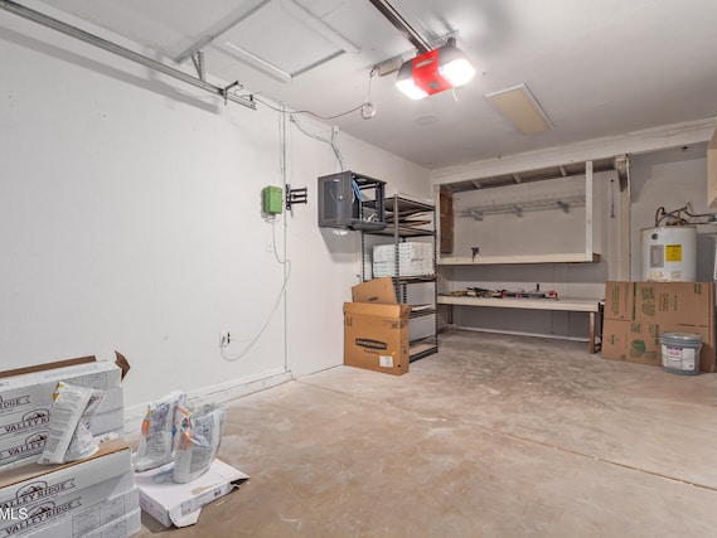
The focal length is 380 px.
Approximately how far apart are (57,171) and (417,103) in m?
2.78

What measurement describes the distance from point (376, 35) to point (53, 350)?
2.66 m

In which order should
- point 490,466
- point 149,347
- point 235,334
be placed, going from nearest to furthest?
point 490,466, point 149,347, point 235,334

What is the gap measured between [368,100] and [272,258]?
1621mm

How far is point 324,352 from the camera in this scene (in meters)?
3.83

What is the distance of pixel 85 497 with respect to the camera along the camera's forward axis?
53.4 inches

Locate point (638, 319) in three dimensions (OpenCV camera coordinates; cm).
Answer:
(293, 53, 413)

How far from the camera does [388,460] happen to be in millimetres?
2009

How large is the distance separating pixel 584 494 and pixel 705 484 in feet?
1.95

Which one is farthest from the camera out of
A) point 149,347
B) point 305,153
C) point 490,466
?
point 305,153

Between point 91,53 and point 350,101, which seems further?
point 350,101

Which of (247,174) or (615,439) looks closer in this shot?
(615,439)

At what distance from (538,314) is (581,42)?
3.89 m

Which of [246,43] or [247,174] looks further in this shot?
[247,174]

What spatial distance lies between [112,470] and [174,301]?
134 centimetres

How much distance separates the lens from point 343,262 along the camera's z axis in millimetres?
4114

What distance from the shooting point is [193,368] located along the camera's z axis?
270 centimetres

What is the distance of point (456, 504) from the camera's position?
1.65 meters

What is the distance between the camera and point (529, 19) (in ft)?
7.55

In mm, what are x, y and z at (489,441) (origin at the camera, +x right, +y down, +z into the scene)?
(752, 997, 2233)

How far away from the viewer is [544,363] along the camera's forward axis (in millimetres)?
4060

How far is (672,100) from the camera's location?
3.52 meters

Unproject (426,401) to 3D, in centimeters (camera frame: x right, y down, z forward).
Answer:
(51, 100, 289)
